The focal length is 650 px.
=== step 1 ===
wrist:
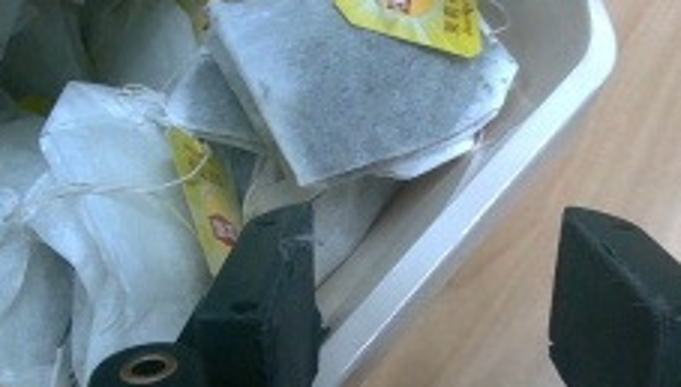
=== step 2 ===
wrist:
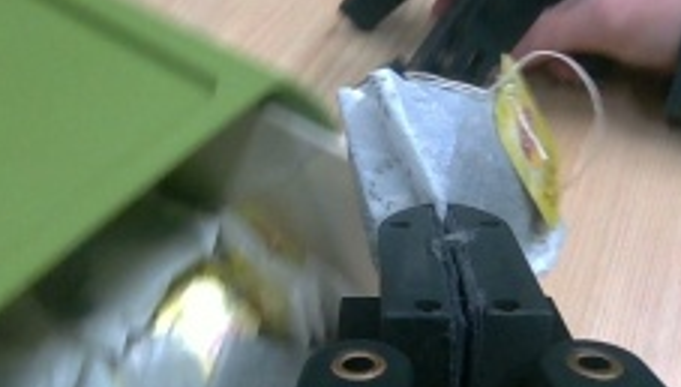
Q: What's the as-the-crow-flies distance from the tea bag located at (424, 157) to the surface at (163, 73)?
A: Roughly 86 millimeters.
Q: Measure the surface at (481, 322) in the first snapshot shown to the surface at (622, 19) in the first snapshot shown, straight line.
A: Roughly 119 millimeters.
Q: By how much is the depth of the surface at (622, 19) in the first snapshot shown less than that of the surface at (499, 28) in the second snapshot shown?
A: 85 millimeters.
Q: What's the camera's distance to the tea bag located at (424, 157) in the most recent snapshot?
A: Roughly 131 millimeters.
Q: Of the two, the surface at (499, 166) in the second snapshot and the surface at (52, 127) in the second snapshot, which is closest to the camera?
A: The surface at (499, 166) in the second snapshot.
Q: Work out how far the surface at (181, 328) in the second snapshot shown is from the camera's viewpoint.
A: Roughly 197 millimeters.
